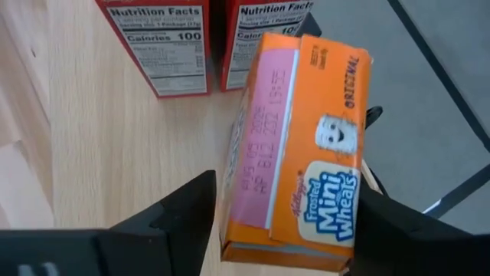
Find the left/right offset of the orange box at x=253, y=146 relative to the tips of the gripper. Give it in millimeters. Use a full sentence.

The side-to-side move that centers the gripper on the orange box is 8 mm to the left.

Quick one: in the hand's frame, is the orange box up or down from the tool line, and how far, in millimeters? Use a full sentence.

In the tool frame, the up-or-down offset from the tool line to the orange box is 28 mm up.

